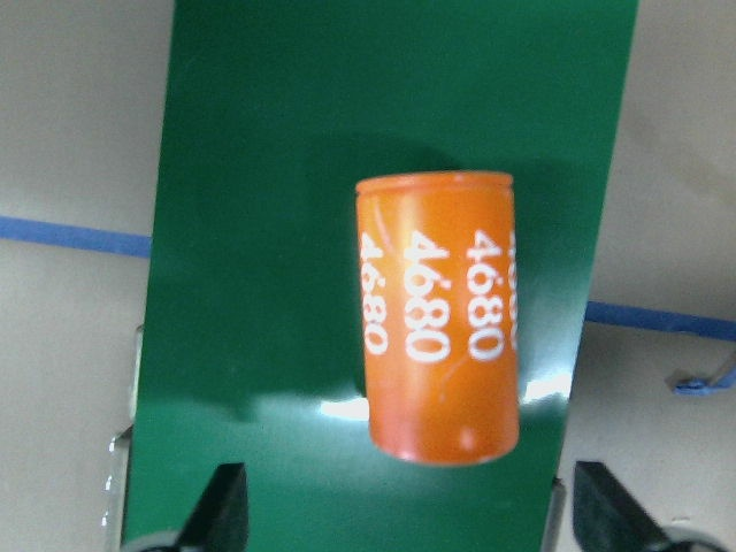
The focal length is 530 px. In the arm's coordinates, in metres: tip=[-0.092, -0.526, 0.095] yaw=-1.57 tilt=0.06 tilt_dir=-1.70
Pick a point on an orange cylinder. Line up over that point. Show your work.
Orange cylinder: pixel (435, 230)
Going straight down, the gripper lands at: (402, 434)
Error right in the picture ≈ 0.004 m
Error up in the picture ≈ 0.072 m
Picture right, in the arm's axes = (cos(yaw), sin(yaw)) = (cos(-1.57), sin(-1.57)) = (0.001, -1.000)
Picture up, in the arm's axes = (-sin(yaw), cos(yaw)) = (1.000, 0.001)
Move = error right × picture right + error up × picture up = 0.004 × (0.001, -1.000) + 0.072 × (1.000, 0.001) = (0.072, -0.004) m
New position = tip + move = (-0.092, -0.526) + (0.072, -0.004) = (-0.020, -0.530) m
Length of the move = √(0.072² + (-0.004)²) = 0.072 m
Already lined up (within 0.02 m)? 0.072 ≥ 0.02, so no
